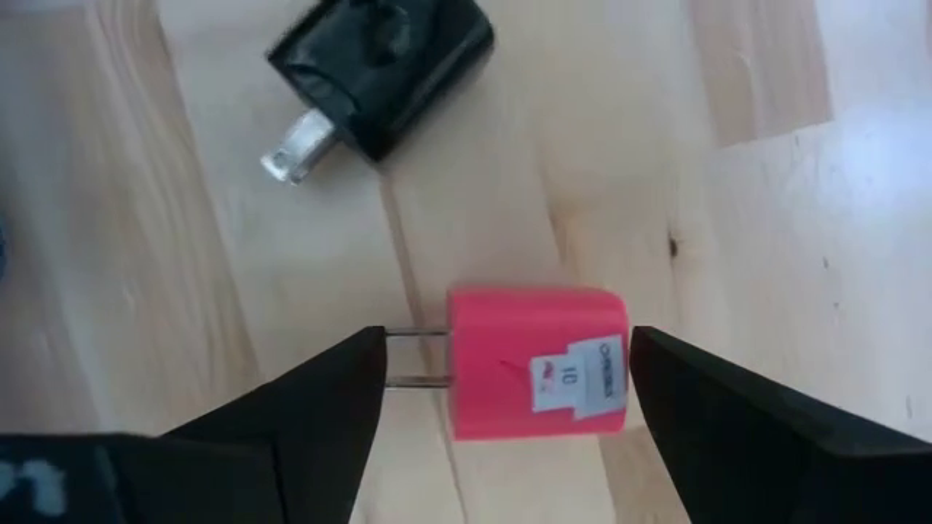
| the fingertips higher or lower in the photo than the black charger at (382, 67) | lower |
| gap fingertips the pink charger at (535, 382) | 0.011 m |
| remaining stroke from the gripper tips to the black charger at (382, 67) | 0.006 m |
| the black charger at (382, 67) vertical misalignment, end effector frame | up by 0.061 m |
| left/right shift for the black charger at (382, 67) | left by 0.028 m |
